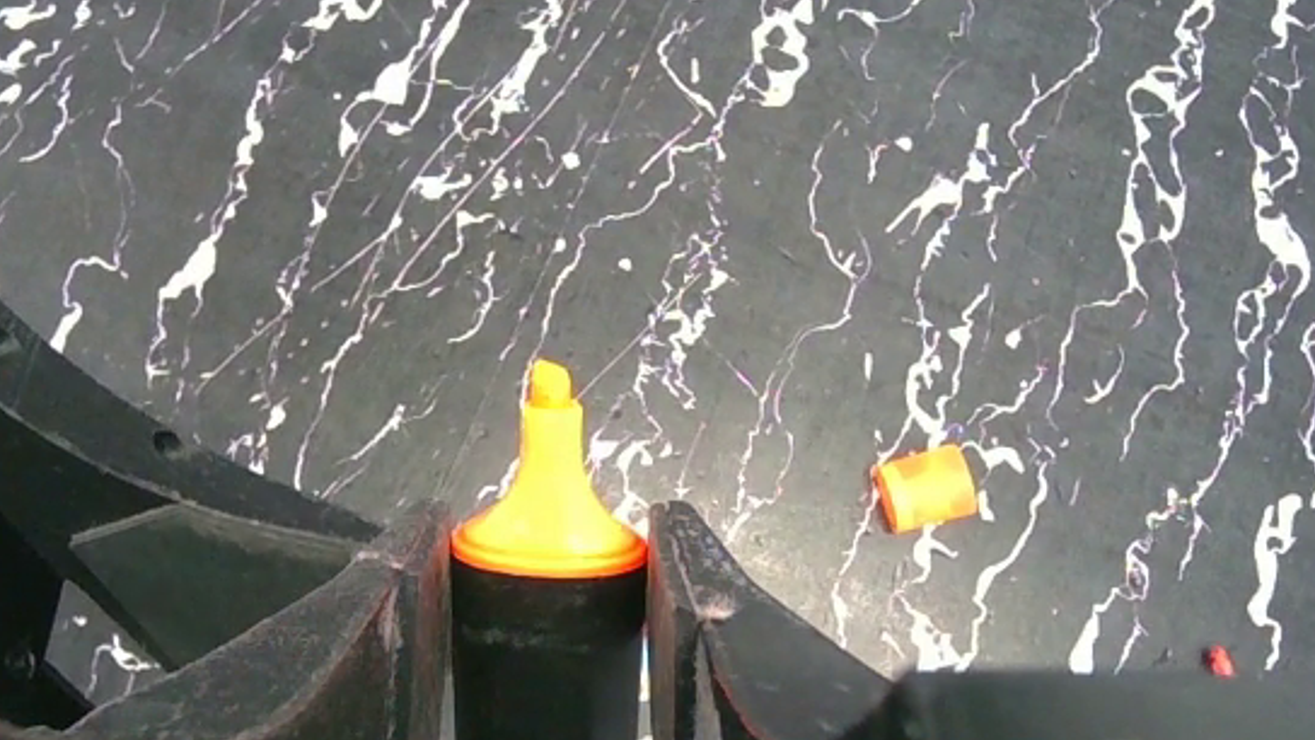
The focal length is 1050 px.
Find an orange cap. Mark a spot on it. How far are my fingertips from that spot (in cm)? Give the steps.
Where the fingertips would meet: at (548, 524), depth ≈ 14.9 cm
Orange cap: at (924, 480), depth ≈ 38.4 cm
Forward = object depth − fingertip depth = 38.4 − 14.9 = 23.5 cm
Right of the fingertips ≈ 12.5 cm
Down from the fingertips ≈ 1.2 cm
Straight-line distance = √(forward² + right² + down²) = √(23.5² + 12.5² + 1.2²) = 26.6 cm
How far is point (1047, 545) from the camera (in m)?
0.39
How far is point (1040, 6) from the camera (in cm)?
44.2
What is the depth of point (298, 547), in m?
0.18
